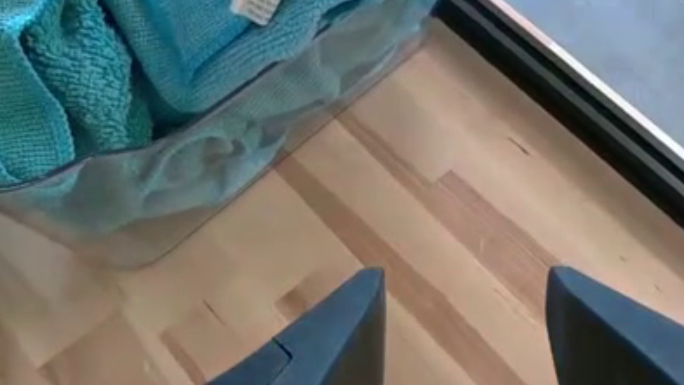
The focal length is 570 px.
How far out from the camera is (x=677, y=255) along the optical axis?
274 mm

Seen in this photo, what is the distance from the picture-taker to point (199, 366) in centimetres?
25.5

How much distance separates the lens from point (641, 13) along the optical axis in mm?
1454

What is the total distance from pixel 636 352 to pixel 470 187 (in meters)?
0.230

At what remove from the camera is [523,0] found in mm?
1458

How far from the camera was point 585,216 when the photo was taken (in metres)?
0.284

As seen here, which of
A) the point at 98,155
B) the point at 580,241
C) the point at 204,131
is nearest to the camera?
the point at 98,155

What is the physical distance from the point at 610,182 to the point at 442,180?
93 millimetres

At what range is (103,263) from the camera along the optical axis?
0.277 metres

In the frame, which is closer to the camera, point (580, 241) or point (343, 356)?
point (343, 356)

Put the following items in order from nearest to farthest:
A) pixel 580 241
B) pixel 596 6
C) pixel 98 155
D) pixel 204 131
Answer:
1. pixel 98 155
2. pixel 204 131
3. pixel 580 241
4. pixel 596 6

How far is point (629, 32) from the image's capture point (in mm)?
1420

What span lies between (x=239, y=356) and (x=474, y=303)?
0.110m

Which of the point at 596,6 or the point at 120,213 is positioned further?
the point at 596,6

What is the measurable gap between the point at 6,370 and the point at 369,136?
0.637 ft

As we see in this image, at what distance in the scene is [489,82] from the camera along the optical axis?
0.323 meters

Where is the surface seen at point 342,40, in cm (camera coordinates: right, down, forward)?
(0.1, -6.7, 25.1)

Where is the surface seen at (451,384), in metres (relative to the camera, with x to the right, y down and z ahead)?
(0.050, 0.086, 0.249)

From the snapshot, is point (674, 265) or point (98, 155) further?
point (674, 265)

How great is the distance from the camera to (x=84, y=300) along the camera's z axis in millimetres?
270

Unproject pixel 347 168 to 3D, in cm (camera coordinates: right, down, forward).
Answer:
(0.4, -1.3, 29.9)

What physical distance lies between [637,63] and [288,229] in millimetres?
1388

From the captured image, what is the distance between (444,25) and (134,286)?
226mm
